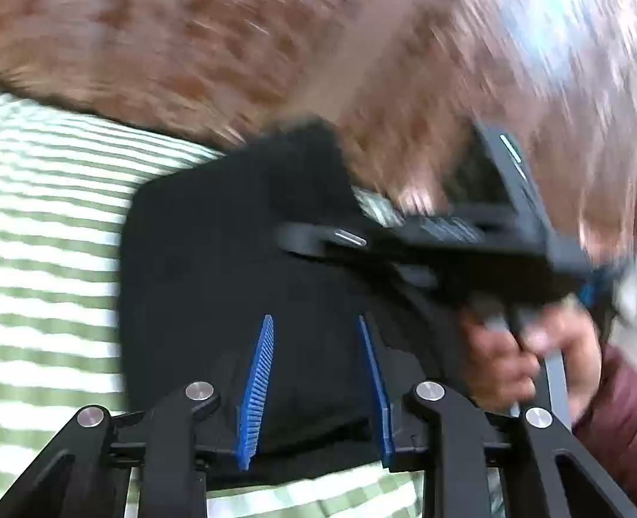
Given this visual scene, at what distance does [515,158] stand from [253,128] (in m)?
0.463

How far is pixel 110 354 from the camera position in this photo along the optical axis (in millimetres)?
216

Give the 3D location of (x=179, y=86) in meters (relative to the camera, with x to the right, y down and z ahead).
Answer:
(-0.198, -0.242, 0.448)

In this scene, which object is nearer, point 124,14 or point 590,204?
point 124,14

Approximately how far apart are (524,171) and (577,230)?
0.670 metres

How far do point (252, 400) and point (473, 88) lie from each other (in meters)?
0.692

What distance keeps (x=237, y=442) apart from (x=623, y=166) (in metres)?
1.018

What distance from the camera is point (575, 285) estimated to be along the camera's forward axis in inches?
6.48

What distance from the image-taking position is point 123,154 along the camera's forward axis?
40.0 centimetres

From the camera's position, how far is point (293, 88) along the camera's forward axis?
511 mm

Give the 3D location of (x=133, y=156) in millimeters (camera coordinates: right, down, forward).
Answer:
(-237, -127, 409)

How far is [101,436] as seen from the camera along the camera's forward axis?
0.060 m

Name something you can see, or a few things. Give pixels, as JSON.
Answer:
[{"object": "black pants", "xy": [233, 265]}]

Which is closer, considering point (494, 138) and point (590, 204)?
point (494, 138)

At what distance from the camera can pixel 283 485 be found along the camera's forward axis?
20.5 cm

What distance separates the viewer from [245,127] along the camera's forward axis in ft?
1.828

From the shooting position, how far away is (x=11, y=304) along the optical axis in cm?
19.6

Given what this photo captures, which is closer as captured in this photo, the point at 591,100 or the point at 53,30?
the point at 53,30
